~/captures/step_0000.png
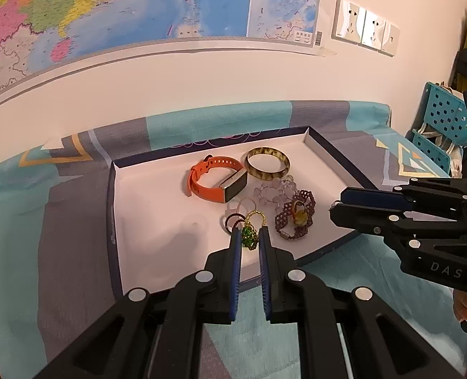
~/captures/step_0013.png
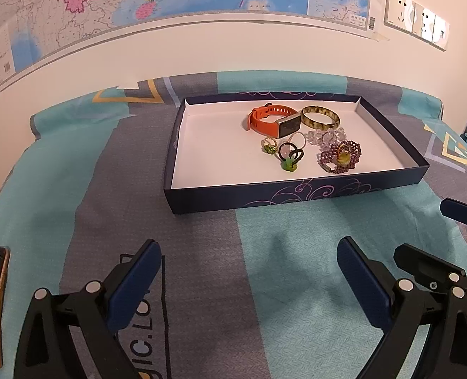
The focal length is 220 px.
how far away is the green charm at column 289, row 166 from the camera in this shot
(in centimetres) 22.2
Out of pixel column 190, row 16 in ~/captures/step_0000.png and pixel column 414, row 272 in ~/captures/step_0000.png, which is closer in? pixel column 414, row 272 in ~/captures/step_0000.png
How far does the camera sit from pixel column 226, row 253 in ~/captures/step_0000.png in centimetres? 9.9
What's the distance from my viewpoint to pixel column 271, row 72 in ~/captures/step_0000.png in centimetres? 32.9
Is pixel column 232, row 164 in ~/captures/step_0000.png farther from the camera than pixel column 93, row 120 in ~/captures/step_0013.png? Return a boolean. False
